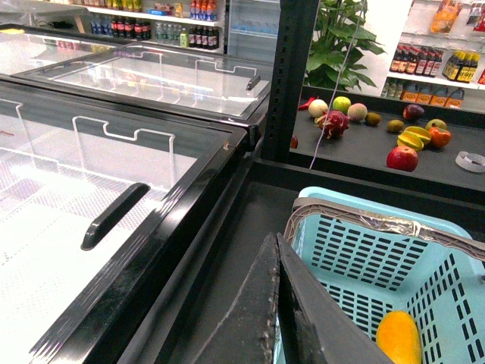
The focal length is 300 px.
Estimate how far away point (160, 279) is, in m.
0.474
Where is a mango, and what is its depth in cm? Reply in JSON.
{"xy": [399, 340], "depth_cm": 47.4}
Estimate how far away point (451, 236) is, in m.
0.310
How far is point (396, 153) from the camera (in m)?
1.029
